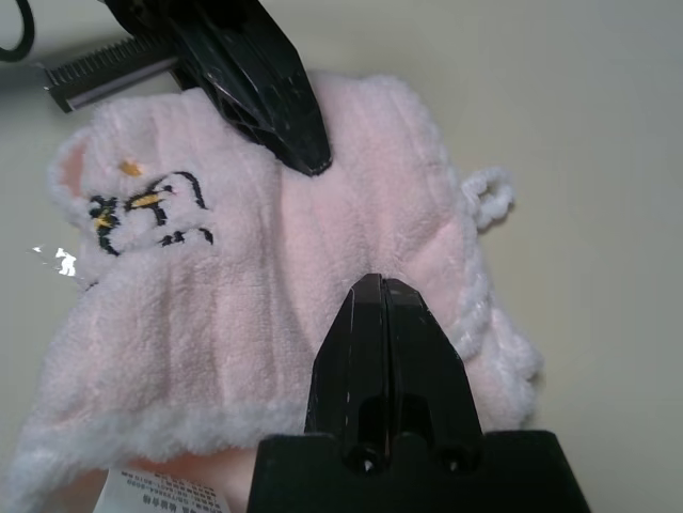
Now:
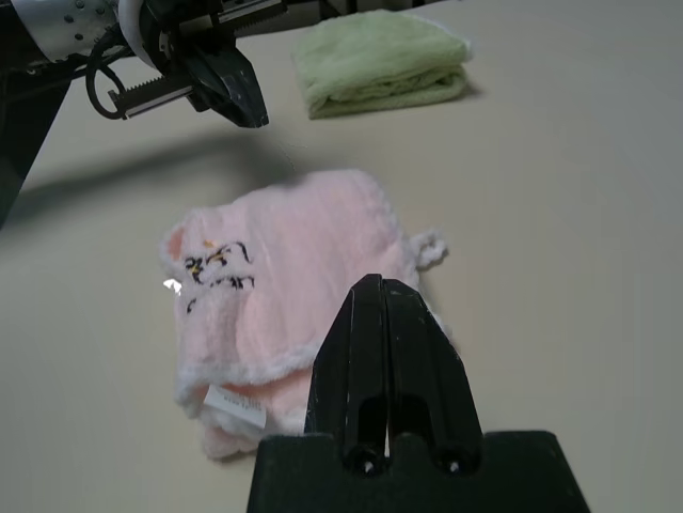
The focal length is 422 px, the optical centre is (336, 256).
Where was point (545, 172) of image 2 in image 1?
[637, 85]
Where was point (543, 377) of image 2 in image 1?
[667, 422]
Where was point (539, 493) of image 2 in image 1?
on the gripper
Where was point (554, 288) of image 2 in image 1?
[667, 268]
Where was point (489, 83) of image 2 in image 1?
out of view
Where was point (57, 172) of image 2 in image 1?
out of view
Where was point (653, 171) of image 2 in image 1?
out of view
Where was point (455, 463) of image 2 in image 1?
on the gripper
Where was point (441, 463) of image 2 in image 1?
on the gripper
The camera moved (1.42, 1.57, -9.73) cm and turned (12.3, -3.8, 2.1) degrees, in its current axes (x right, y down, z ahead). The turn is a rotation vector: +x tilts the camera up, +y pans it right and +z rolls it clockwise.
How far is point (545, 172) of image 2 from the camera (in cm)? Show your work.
In image 1: (637, 85)
Lens distortion: small
Corrected for the turn = (637, 85) rotated by (-12.3, 3.8, -2.1) degrees = (655, 167)
Shift in x = 655 − 545 = 110 px
Pixels from centre = 655 − 336 = 319 px
Depth = (focal length × move right − pixels from centre × move ahead) ÷ shift = (422 × 1.42 − 319 × (-9.73)) ÷ 110 = (599.24 − (-3103.87)) ÷ 110 = 3703.11 ÷ 110 = 33.7 cm
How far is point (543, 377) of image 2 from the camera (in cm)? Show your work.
In image 1: (667, 422)
Lens distortion: small
Corrected for the turn = (667, 422) rotated by (-12.3, 3.8, -2.1) degrees = (769, 537)
Shift in x = 769 − 543 = 226 px
Pixels from centre = 769 − 336 = 433 px
Depth = (focal length × move right − pixels from centre × move ahead) ÷ shift = (422 × 1.42 − 433 × (-9.73)) ÷ 226 = (599.24 − (-4213.09)) ÷ 226 = 4812.33 ÷ 226 = 21.3 cm
